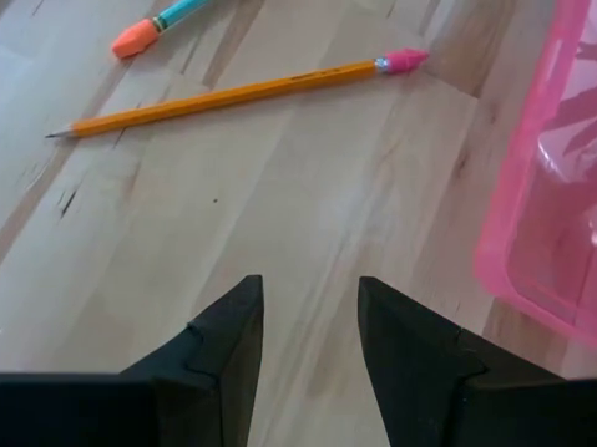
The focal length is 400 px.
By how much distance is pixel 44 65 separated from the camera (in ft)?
0.632

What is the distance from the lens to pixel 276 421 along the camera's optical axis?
0.177m

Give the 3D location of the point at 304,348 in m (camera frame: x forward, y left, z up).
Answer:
(0.185, -0.003, -0.057)

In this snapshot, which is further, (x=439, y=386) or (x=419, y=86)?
(x=419, y=86)

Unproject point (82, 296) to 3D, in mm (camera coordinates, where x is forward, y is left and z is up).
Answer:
(174, 96, -33)

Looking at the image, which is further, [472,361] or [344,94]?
[344,94]

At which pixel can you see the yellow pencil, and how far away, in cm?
(228,95), 20.0 cm

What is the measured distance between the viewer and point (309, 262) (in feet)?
0.636

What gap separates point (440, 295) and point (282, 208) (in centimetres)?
8.9

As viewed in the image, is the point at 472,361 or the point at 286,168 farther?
the point at 286,168

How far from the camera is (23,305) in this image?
0.170m

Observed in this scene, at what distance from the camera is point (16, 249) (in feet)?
0.570

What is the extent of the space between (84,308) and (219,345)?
136 mm

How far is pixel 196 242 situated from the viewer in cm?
18.7

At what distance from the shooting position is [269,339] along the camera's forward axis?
7.23 inches

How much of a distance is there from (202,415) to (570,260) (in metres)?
0.228

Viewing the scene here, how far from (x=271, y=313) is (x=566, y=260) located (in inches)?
6.18

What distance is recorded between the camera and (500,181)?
0.718 ft
